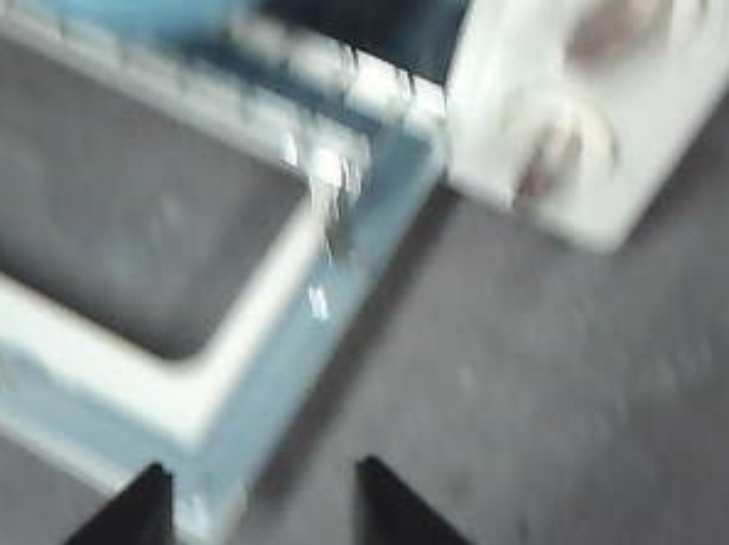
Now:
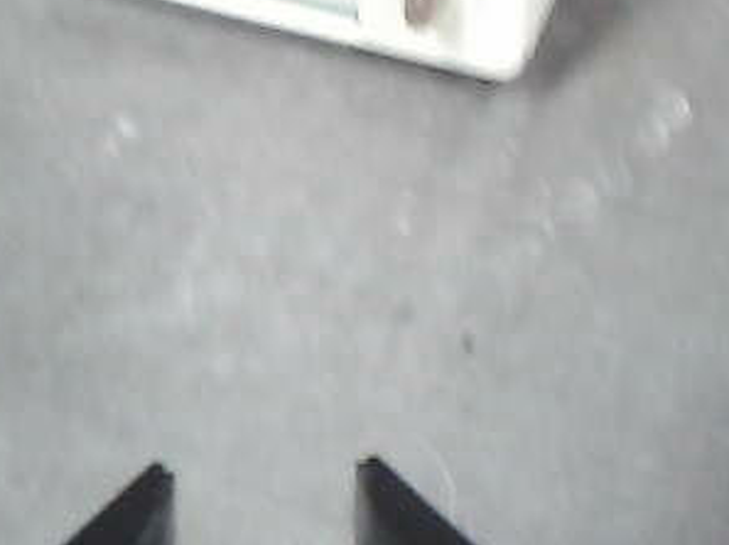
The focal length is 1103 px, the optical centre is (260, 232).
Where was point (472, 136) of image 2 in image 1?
[548, 284]
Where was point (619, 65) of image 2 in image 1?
[711, 224]
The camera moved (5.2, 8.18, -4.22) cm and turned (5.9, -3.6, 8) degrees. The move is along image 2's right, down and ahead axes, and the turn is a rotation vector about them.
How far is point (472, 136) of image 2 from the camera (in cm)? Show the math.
Match in image 1: (548, 284)
Lens distortion: small
Corrected for the turn = (548, 284) rotated by (-5.9, 3.6, -8) degrees = (639, 354)
Shift in y = 354 - 136 = 218 px
Pixels from centre = 354 - 232 = 122 px
Depth = (focal length * move down - pixels from centre * move ahead) / shift = (1103 * 8.18 - 122 * (-4.22)) / 218 = (9022.54 - (-514.84)) / 218 = 9537.38 / 218 = 43.7 cm
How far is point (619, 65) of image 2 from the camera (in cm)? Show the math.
Match in image 1: (711, 224)
Lens distortion: small
Corrected for the turn = (711, 224) rotated by (-5.9, 3.6, -8) degrees = (797, 269)
Shift in y = 269 - 65 = 204 px
Pixels from centre = 269 - 232 = 37 px
Depth = (focal length * move down - pixels from centre * move ahead) / shift = (1103 * 8.18 - 37 * (-4.22)) / 204 = (9022.54 - (-156.14)) / 204 = 9178.68 / 204 = 45.0 cm
